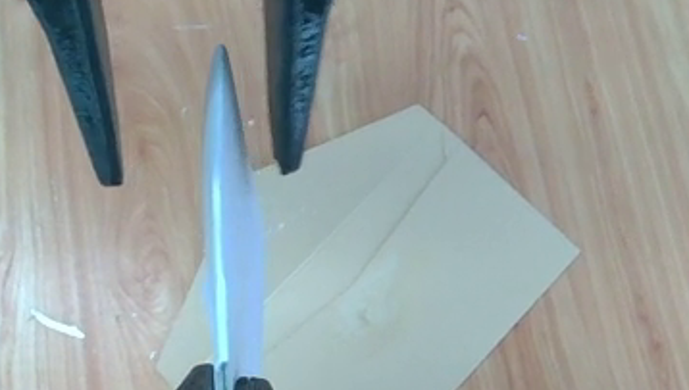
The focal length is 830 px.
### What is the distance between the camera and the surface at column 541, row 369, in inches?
18.4 in

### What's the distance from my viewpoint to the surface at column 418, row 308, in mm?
469 mm

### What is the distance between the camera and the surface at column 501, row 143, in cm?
50.8 cm

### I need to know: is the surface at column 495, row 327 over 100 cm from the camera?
nope

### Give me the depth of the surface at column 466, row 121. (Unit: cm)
51.0 cm

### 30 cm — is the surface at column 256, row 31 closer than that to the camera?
nope

